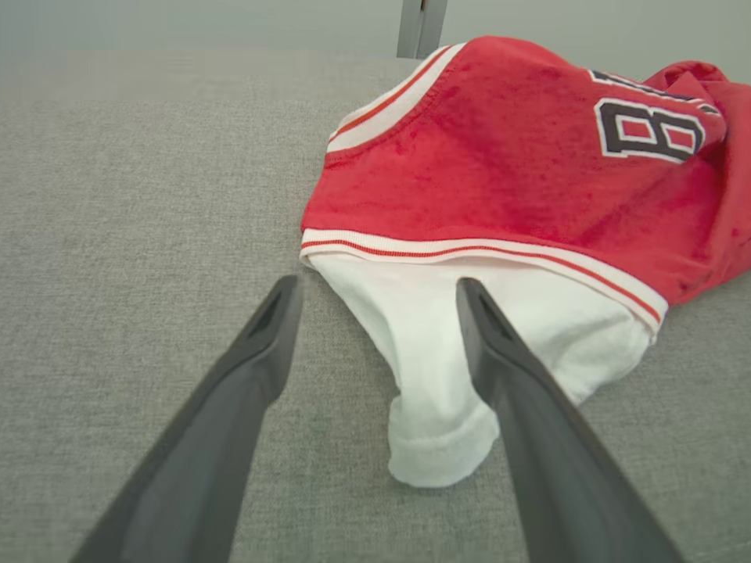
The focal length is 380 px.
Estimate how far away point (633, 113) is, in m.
0.167
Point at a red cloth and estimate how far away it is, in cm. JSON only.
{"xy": [519, 159], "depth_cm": 17.8}
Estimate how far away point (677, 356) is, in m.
0.176
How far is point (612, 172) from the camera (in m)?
0.174
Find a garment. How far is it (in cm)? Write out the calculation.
Location: (546, 177)
Endpoints: (479, 39), (651, 341)
Span in the image = sqrt((651 - 479)^2 + (341 - 39)^2) = 348 px
Physical span: about 15.7 cm
Depth = focal length * physical span / span in the image = 380 * 15.7 / 348 = 17.1 cm
